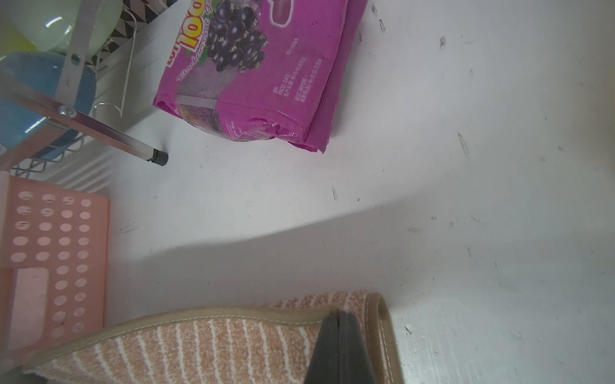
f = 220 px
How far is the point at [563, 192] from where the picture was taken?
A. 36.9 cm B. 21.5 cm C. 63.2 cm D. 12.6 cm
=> D. 12.6 cm
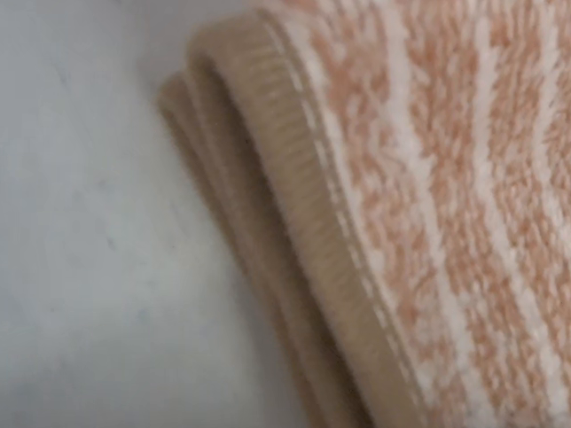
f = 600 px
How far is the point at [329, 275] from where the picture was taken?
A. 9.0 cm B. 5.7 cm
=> A. 9.0 cm
